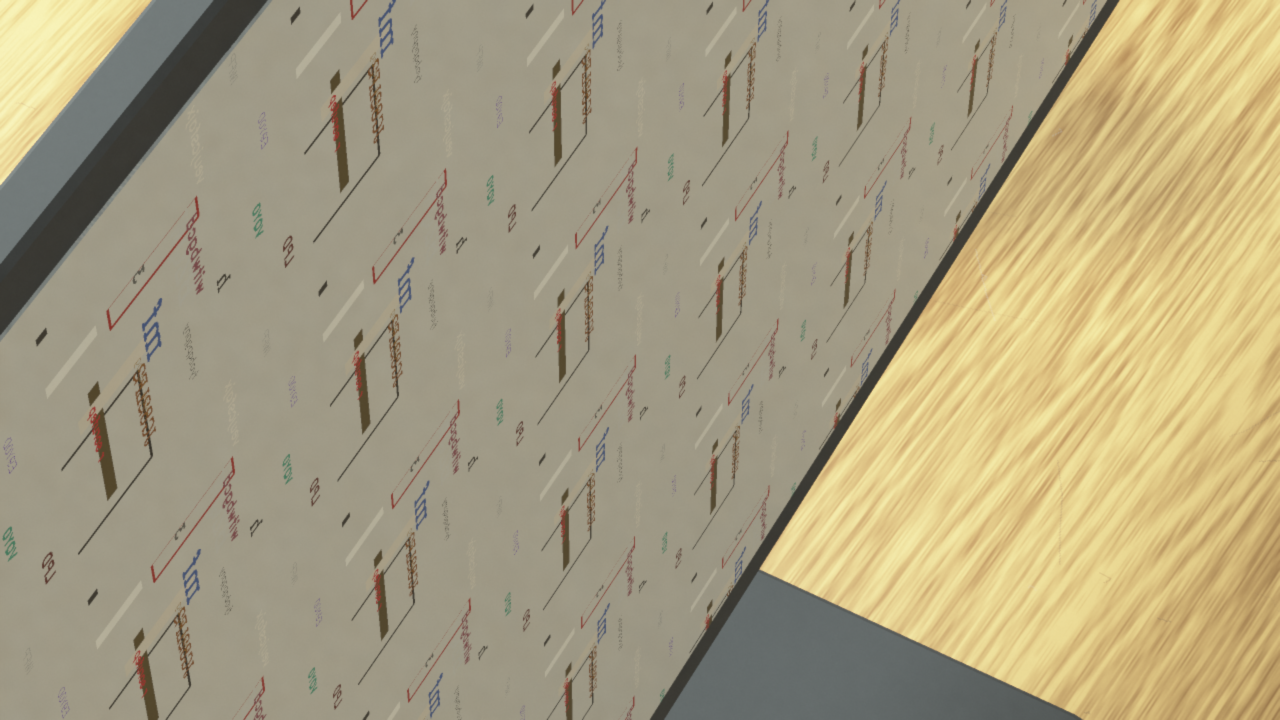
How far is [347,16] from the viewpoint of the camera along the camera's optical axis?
0.517 m

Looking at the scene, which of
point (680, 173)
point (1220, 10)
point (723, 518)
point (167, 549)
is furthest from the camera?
point (1220, 10)

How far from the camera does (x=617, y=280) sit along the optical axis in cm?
66.7

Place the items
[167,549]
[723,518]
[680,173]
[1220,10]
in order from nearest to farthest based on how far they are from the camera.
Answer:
[167,549] < [680,173] < [723,518] < [1220,10]

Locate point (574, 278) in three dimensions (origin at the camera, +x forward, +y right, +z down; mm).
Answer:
(646, -11, -13)

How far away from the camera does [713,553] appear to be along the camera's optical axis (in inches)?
31.36

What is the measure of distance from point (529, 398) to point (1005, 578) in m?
0.332

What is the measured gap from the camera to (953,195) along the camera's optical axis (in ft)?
2.813

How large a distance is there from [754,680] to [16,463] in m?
0.467

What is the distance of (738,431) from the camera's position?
0.776 m

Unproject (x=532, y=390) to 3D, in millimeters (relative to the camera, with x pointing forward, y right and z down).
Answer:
(650, -17, 5)

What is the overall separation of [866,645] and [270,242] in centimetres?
43.4

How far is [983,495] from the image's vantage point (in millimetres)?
975

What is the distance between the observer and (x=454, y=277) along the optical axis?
594mm

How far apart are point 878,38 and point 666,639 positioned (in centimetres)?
12.7

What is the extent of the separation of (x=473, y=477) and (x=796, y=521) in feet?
1.106

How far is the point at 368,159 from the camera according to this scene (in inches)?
21.42

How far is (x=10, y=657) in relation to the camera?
503 mm

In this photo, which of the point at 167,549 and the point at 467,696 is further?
the point at 467,696

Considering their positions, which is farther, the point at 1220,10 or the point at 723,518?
the point at 1220,10

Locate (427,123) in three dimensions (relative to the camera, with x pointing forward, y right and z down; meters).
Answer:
(0.559, -0.029, -0.033)

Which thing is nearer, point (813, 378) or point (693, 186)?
point (693, 186)

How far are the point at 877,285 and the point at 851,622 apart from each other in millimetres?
137
